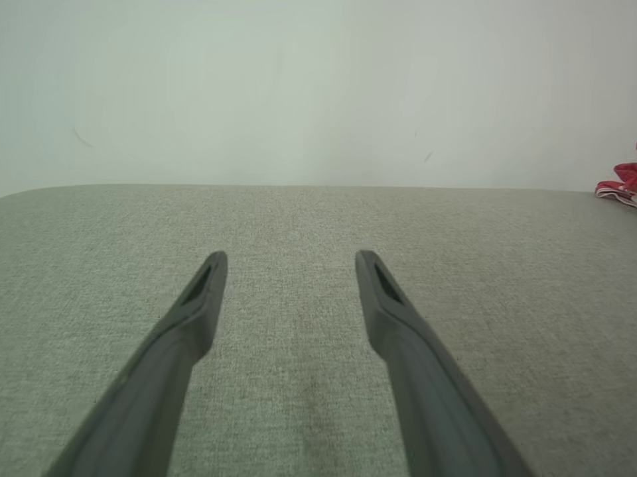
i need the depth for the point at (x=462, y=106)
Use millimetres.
~496 mm.
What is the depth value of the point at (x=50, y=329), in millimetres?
~155 mm.
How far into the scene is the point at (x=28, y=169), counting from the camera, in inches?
~17.1 in.
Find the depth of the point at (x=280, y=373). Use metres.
~0.148 m.
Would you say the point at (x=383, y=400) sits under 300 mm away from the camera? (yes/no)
Yes.
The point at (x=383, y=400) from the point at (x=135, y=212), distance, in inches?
~9.6 in.
